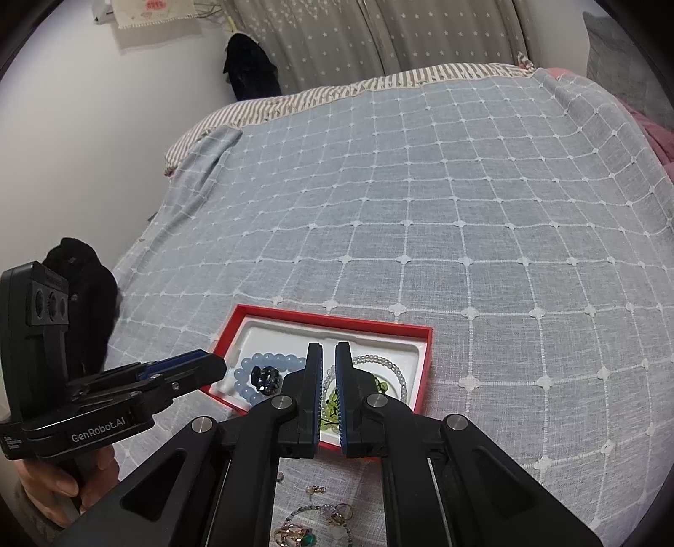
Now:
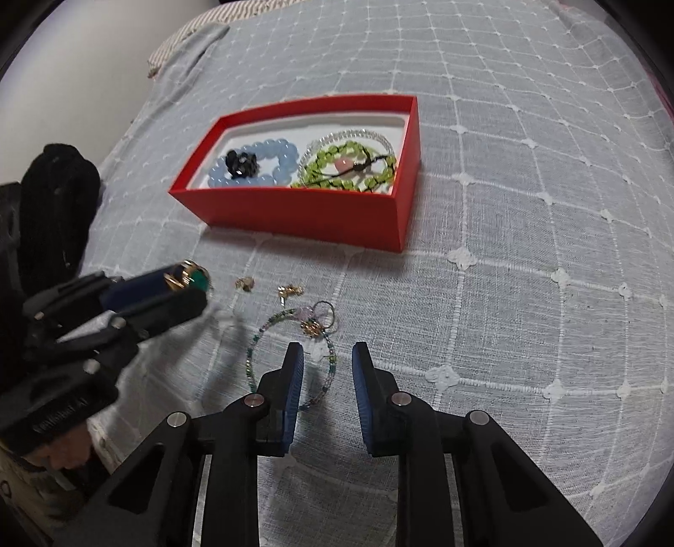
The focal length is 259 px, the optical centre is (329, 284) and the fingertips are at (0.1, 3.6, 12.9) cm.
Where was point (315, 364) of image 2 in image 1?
[335, 541]
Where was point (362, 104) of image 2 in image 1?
[378, 326]
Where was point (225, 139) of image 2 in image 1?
[245, 328]
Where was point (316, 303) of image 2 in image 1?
[337, 503]
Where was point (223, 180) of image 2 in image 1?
[250, 391]
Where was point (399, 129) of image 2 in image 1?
[413, 357]
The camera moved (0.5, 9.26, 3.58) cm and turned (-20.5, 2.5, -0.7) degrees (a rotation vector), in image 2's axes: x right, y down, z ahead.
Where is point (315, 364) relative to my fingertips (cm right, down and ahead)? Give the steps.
In image 1: (335, 541)
Lens distortion: too large to triangulate
Depth ≈ 14.4 cm
Right of the camera ≈ -0.8 cm
Down from the camera ≈ 4.6 cm
Offset = (right, down, depth) − fingertips = (-0.8, 4.6, 14.4) − (0.1, 3.6, 12.9) = (-0.9, 1.0, 1.5) cm
Between the fingers? maybe
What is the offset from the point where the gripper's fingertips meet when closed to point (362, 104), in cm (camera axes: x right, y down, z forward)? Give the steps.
In image 1: (378, 326)
Lens distortion: too large to triangulate
Depth ≈ 15.0 cm
Right of the camera ≈ 2.3 cm
Down from the camera ≈ -12.8 cm
Offset = (right, down, depth) − fingertips = (2.3, -12.8, 15.0) − (0.1, 3.6, 12.9) = (2.2, -16.4, 2.1) cm
Between the fingers? no
